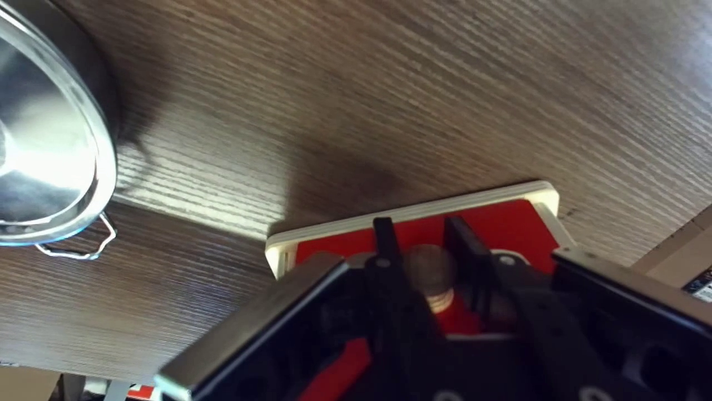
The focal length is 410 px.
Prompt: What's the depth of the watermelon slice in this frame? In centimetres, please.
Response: I'd need a view that shows the watermelon slice, and this one doesn't.

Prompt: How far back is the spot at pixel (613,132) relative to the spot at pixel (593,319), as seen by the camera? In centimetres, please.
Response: Just about 8.7 centimeters.

